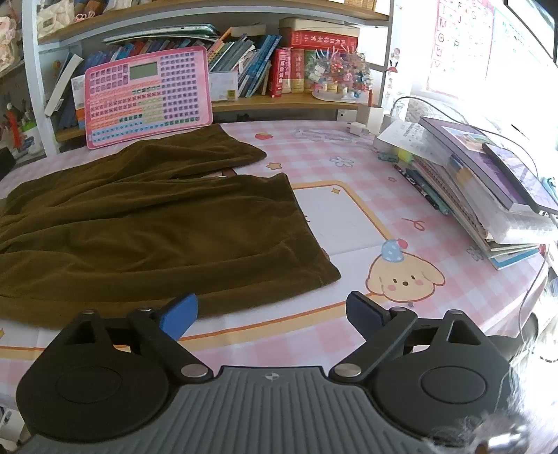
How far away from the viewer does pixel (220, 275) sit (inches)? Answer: 9.2 inches
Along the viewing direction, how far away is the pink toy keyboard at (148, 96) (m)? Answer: 0.503 meters
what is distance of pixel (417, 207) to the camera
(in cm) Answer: 35.3 centimeters
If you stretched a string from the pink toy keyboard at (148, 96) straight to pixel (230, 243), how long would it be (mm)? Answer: 468 millimeters
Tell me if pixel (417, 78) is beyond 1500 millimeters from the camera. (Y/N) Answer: N
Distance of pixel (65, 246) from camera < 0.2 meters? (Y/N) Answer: N
